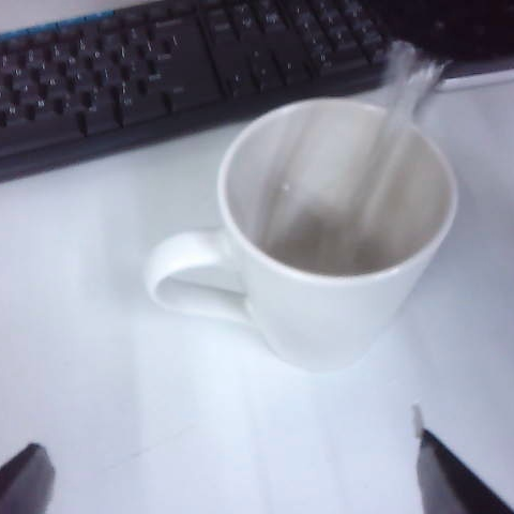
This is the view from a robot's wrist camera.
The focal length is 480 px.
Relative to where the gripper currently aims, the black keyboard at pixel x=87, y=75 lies 129 millimeters to the left and 24 millimeters up.
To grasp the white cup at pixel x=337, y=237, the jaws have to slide right.
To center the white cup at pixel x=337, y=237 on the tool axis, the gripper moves 41 millimeters to the right and 38 millimeters down.
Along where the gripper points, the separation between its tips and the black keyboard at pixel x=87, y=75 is 304 millimeters.
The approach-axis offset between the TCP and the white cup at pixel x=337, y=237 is 170 millimeters.
